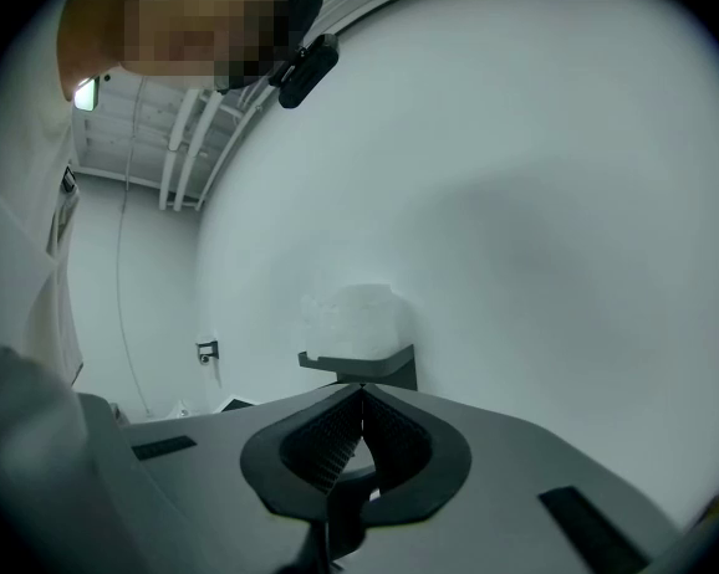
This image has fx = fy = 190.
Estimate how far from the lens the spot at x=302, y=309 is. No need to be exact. 11 in
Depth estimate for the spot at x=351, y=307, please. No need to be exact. 9 in
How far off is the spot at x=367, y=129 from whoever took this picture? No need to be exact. 14 in
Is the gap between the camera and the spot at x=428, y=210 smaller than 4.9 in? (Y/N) N
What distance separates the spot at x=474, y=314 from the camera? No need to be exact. 9 in
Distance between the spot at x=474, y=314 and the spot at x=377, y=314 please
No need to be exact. 5 in
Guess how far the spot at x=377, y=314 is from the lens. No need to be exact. 9 in
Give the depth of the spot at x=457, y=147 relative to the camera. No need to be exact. 9 in
